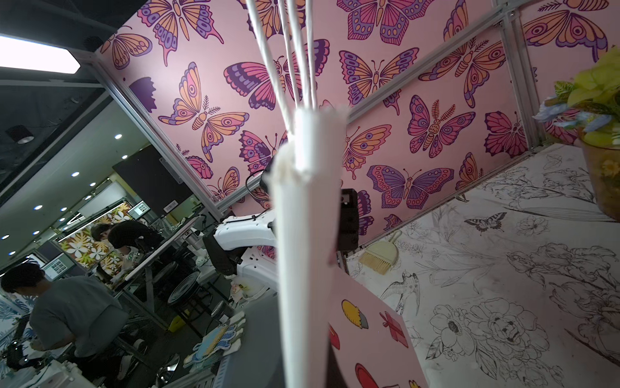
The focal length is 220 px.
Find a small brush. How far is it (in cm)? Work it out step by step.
Location: (378, 255)
Edge pixels: (372, 269), (394, 232)
Size in pixels = √((394 - 372)² + (269 - 232)²) = 43 px
Physical size ≈ 14.1 cm
Depth = focal length × physical size / size in pixels = 220 × 14.1 / 43 = 72.1 cm
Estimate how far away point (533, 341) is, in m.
0.361
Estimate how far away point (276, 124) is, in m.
0.700
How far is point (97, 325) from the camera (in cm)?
190.6
